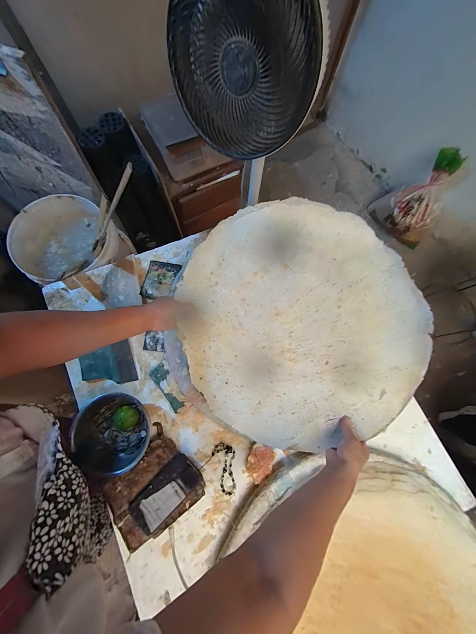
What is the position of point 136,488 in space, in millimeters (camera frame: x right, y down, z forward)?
(-230, 389, 519)

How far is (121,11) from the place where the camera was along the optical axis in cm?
72.6

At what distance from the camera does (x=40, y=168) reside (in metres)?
0.76

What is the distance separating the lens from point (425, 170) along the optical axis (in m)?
1.41

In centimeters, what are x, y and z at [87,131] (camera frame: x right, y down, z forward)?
(-57.1, -70.4, 86.9)

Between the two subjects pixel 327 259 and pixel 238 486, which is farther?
pixel 327 259

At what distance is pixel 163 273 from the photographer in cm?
65.4

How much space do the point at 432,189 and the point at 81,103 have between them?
5.737 ft

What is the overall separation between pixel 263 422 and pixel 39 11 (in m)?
1.33

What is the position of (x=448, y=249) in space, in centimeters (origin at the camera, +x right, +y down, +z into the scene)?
(126.1, -40.2, 137.5)

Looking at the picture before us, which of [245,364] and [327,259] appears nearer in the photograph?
[245,364]

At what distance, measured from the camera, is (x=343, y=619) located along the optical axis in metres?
0.45

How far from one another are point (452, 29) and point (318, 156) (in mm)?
750

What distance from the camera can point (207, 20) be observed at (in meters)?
0.39

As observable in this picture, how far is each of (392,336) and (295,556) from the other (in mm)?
478

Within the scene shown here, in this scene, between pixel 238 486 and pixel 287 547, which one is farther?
pixel 238 486

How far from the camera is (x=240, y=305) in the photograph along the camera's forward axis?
58.0cm

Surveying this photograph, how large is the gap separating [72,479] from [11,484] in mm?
53

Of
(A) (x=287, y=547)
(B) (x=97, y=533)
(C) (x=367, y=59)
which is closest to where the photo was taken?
(A) (x=287, y=547)

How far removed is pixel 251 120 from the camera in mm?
474

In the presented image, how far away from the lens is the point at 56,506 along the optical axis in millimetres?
230

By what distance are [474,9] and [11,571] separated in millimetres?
2265

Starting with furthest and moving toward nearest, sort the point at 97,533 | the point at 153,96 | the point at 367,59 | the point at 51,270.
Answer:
the point at 367,59 → the point at 153,96 → the point at 51,270 → the point at 97,533
